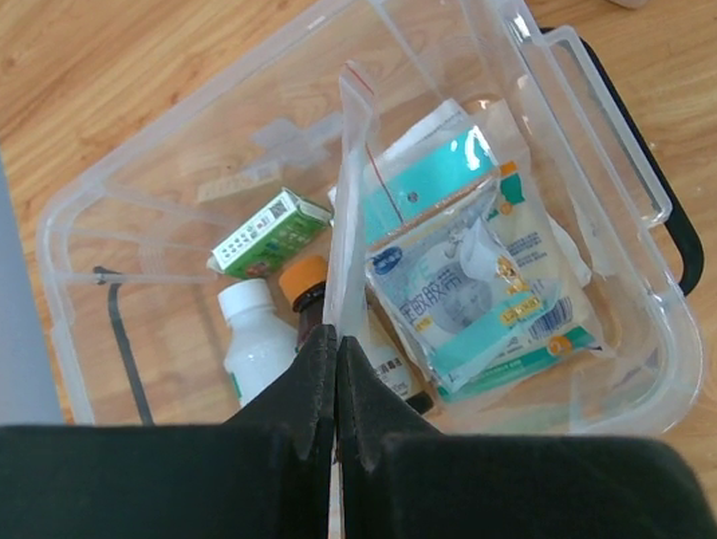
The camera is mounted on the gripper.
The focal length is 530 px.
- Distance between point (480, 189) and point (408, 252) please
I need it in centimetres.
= 4.1
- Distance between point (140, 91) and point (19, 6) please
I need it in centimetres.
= 16.3
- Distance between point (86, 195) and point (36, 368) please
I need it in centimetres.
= 26.9
